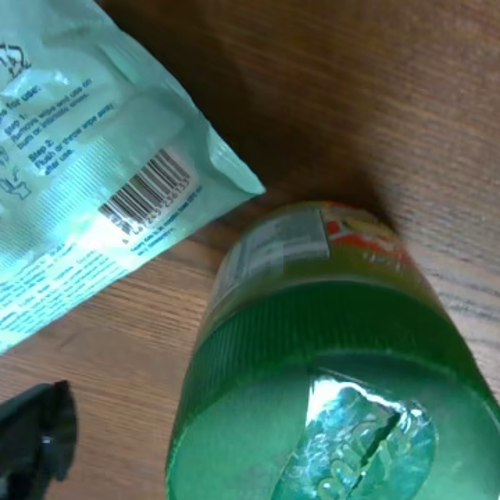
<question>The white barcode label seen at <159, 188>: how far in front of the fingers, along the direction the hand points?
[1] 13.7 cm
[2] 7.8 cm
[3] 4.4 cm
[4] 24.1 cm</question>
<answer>[3]</answer>
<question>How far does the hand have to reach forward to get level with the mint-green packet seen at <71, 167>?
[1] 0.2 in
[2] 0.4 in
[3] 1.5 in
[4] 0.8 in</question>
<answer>[3]</answer>
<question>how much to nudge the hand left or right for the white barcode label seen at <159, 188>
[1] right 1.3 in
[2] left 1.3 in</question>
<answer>[2]</answer>
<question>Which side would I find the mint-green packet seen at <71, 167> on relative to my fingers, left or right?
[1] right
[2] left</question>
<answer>[2]</answer>
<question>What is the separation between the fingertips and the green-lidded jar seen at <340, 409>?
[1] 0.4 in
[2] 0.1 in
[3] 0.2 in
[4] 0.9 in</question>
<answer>[4]</answer>
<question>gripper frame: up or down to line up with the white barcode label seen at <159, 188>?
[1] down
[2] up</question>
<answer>[2]</answer>
